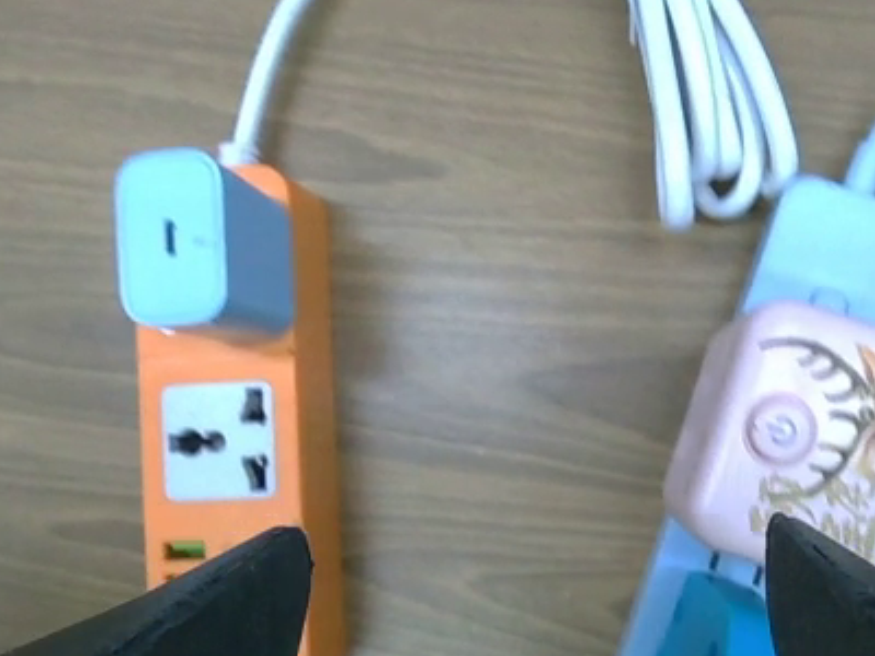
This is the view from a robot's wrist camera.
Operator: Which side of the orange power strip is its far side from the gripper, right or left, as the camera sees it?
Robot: Left
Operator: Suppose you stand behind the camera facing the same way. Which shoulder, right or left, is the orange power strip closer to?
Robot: Left
